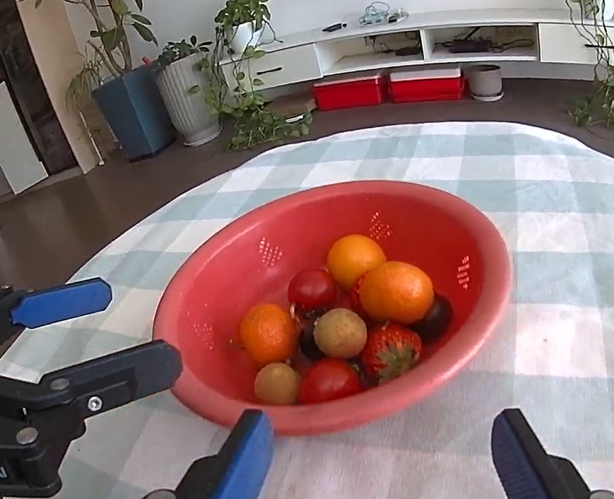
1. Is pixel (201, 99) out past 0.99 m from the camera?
Yes.
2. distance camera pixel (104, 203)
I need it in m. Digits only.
2.19
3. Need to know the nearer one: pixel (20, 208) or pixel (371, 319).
pixel (371, 319)
